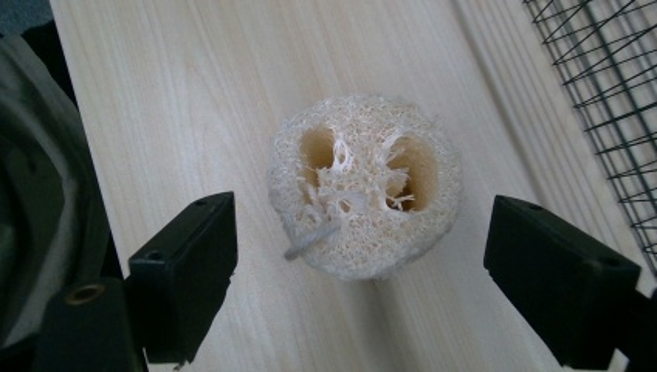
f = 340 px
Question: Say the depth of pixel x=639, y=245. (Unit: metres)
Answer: 0.168

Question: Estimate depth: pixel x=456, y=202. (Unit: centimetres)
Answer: 10.2

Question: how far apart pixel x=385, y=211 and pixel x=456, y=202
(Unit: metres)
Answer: 0.022

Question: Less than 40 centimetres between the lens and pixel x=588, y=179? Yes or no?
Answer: yes

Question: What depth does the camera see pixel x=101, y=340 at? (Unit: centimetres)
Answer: 5.1

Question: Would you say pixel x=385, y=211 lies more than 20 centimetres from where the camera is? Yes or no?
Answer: no

